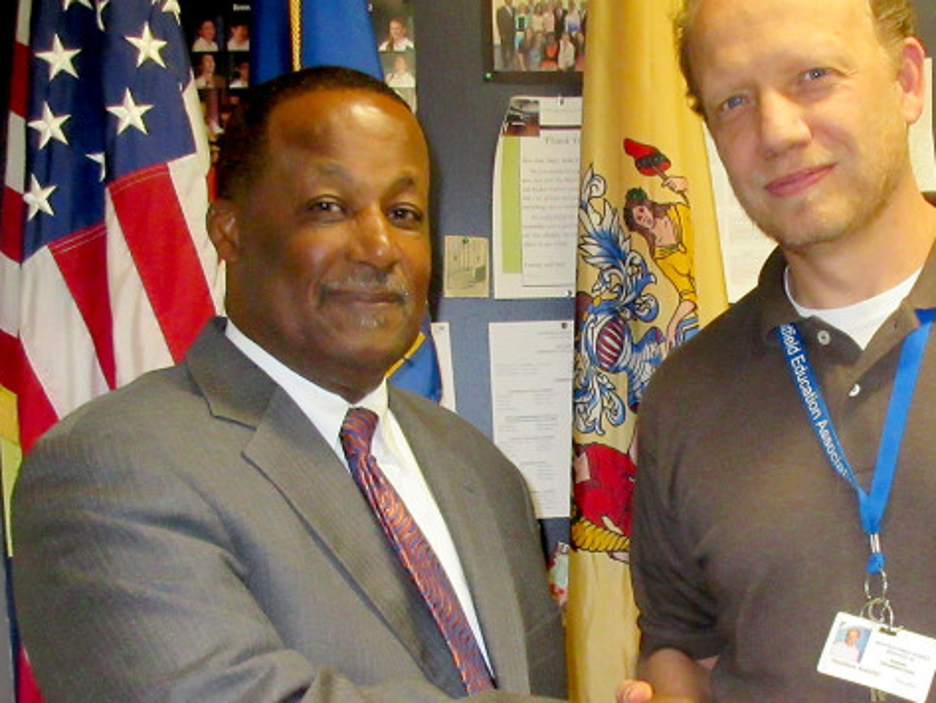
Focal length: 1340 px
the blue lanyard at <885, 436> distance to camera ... 105cm
